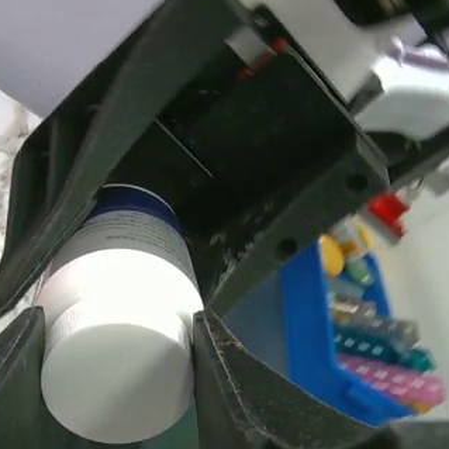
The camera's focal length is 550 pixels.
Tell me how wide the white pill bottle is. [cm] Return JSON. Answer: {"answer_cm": 3.8}
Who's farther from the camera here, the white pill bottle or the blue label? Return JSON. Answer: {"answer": "blue label"}
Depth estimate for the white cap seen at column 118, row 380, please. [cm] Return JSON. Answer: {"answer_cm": 13.4}
